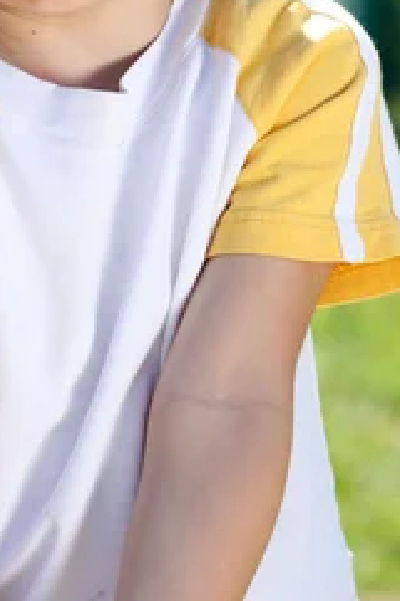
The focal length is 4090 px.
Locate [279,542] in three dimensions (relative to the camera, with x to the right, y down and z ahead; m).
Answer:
(0.07, 0.20, 3.46)

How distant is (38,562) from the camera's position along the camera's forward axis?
130 inches

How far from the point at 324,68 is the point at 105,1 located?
0.71ft

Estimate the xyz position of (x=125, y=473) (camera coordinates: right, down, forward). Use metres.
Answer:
(-0.06, 0.14, 3.29)

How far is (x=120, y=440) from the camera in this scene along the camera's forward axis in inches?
129

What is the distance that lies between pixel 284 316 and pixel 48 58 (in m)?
0.28

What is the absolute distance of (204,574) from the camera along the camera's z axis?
314 cm

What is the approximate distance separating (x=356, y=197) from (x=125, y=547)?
379 millimetres

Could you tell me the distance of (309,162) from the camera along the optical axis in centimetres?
333

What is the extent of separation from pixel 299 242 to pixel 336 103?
15 centimetres

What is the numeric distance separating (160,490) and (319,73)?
0.41m

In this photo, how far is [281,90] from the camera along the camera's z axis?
333 cm

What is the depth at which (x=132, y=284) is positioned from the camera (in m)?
3.24

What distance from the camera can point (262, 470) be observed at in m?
3.24

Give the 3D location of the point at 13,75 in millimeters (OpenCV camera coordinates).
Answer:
(-149, -180, 3264)

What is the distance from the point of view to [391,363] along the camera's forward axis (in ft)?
29.7

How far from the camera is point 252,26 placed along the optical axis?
340cm
